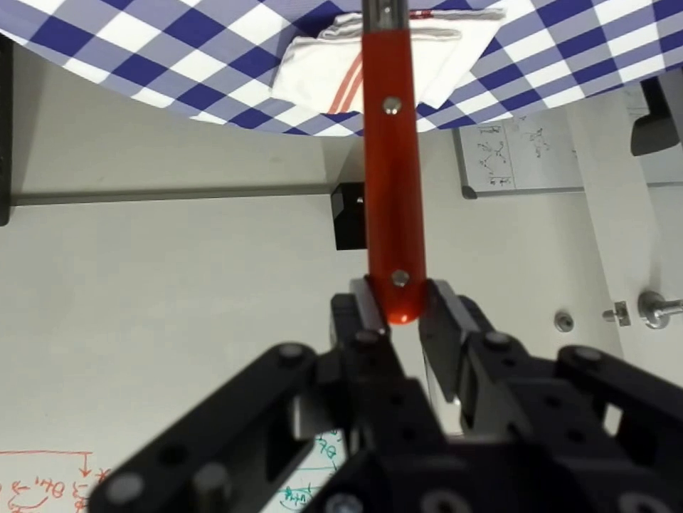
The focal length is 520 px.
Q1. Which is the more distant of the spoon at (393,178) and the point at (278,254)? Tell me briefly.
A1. Farther: the point at (278,254)

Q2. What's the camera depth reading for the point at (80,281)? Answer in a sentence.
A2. The camera is 117.1cm from the point at (80,281).

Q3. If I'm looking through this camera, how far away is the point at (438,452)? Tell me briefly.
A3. Maybe 8.6cm.

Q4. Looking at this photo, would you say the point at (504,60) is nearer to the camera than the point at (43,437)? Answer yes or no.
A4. Yes

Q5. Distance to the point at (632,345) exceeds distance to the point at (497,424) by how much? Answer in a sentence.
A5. The gap is 129.1cm.

